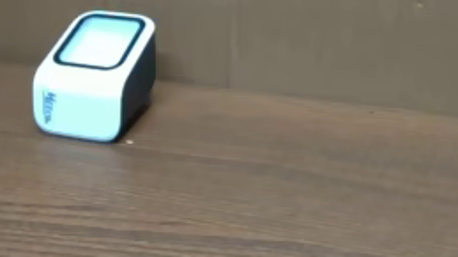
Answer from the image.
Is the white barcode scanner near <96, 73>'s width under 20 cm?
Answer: yes
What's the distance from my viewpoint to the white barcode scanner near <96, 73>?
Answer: 0.522 m
